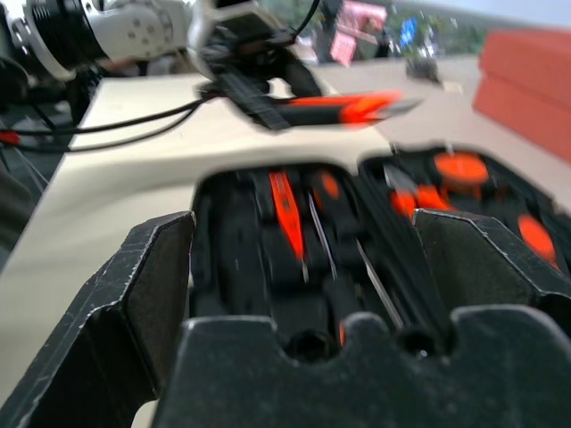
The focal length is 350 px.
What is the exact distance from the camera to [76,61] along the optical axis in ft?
0.932

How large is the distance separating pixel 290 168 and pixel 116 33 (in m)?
0.182

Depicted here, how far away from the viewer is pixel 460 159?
1.106 ft

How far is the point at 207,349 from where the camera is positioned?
0.045 meters

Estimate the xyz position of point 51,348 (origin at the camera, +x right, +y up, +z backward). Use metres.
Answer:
(-0.035, -0.021, -0.053)

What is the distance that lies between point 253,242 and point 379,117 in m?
0.129

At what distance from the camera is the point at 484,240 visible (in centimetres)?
6.9

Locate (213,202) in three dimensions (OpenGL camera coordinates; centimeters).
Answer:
(-5.9, 0.9, -30.3)

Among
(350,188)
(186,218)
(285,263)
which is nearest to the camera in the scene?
(186,218)

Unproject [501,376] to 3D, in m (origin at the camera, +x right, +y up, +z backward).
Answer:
(0.025, -0.019, -0.040)

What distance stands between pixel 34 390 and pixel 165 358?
2.3 centimetres

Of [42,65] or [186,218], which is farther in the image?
[42,65]

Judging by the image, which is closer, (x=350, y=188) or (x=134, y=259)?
(x=134, y=259)

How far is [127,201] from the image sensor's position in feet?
1.077

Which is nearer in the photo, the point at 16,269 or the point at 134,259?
the point at 134,259

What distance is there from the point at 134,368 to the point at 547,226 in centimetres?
30.4

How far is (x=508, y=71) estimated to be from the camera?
17.01 inches

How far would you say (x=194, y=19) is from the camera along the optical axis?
0.255 meters

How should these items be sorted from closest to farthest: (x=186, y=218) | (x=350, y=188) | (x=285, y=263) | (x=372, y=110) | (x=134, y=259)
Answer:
1. (x=134, y=259)
2. (x=186, y=218)
3. (x=372, y=110)
4. (x=285, y=263)
5. (x=350, y=188)

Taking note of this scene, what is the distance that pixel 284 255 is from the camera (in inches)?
9.81

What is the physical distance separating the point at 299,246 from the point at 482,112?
14.91 inches

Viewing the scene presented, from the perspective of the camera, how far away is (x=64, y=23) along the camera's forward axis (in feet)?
0.866
